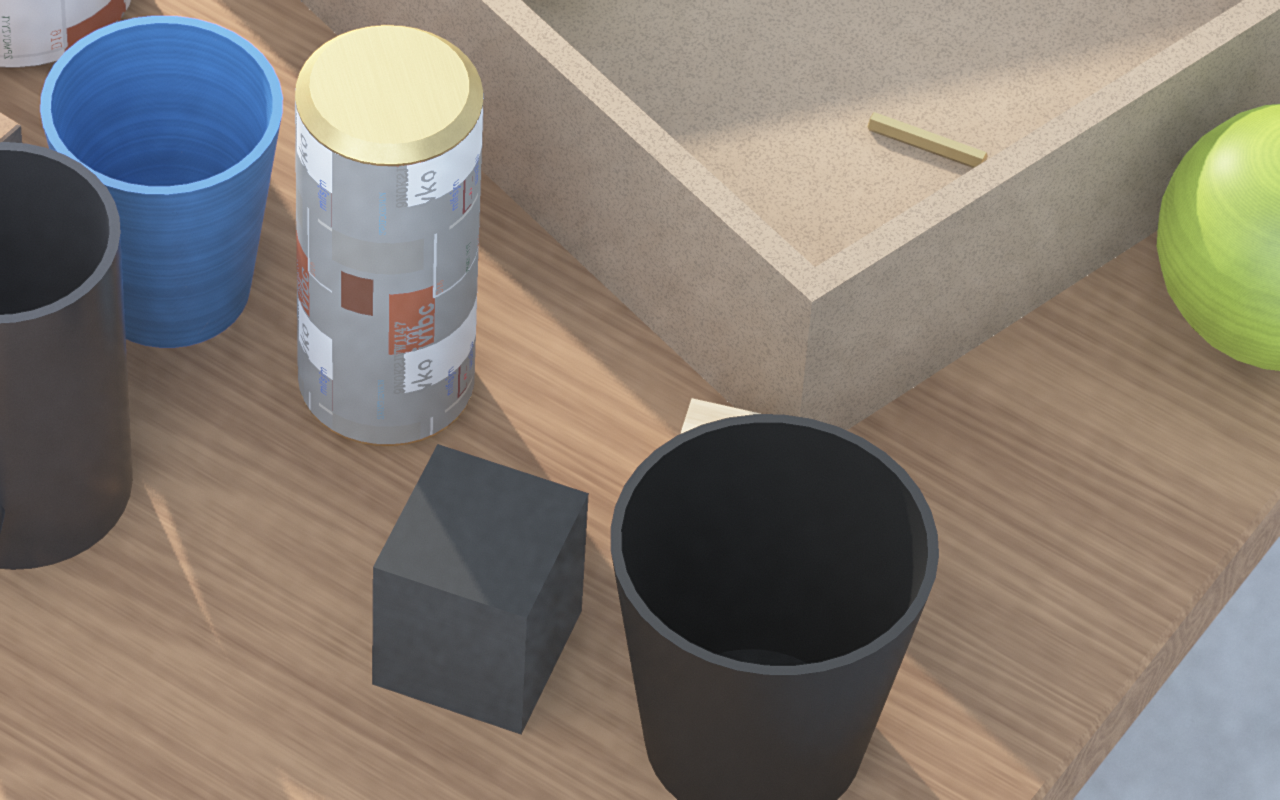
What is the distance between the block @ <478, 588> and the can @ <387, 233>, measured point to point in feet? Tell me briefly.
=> As the crow flies, the block @ <478, 588> to the can @ <387, 233> is 0.3 ft.
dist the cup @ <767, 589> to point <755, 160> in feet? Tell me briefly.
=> The Euclidean distance from the cup @ <767, 589> to point <755, 160> measures 0.6 ft.
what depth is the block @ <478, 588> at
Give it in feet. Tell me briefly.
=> The block @ <478, 588> lies at roughly 4.8 ft from the camera.
